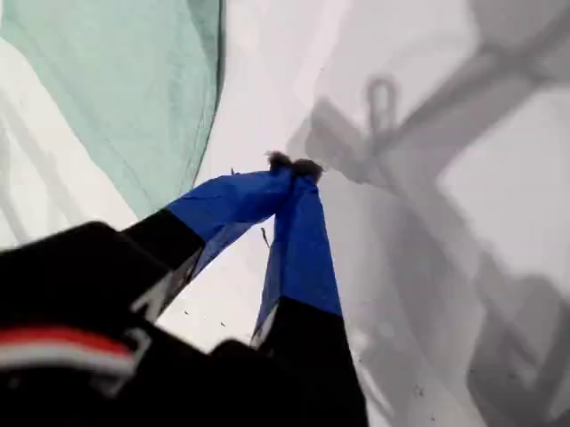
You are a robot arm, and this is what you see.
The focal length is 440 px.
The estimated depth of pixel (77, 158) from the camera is 364 millimeters.
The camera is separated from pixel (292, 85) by 193 millimeters.
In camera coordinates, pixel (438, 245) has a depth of 162 millimeters.
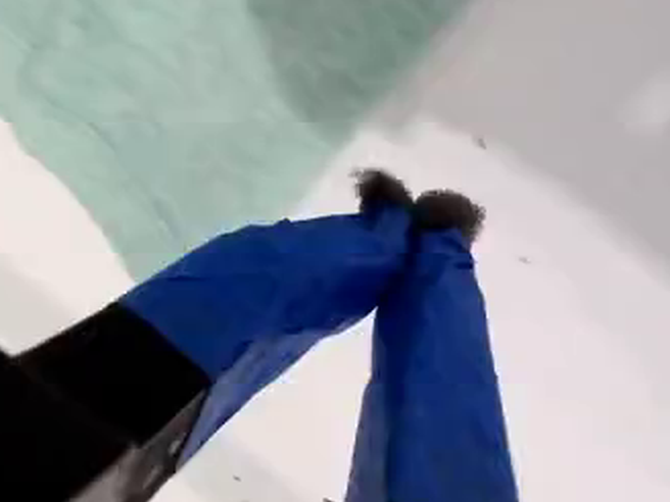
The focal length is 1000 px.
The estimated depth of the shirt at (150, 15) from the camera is 246 millimeters.
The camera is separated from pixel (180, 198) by 279 millimeters.
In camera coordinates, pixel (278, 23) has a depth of 231 millimeters.
